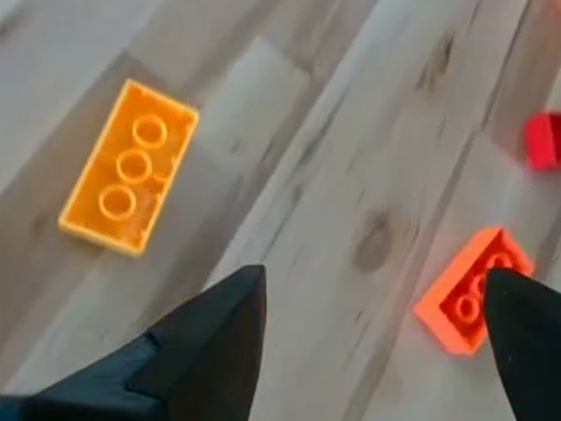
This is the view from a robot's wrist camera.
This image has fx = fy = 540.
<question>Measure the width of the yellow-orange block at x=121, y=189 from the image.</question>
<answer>Roughly 3.2 cm.</answer>
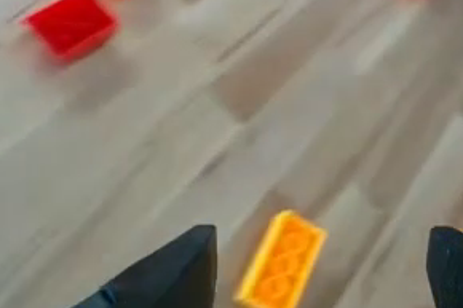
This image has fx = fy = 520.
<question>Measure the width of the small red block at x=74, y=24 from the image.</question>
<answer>Roughly 4.3 cm.</answer>
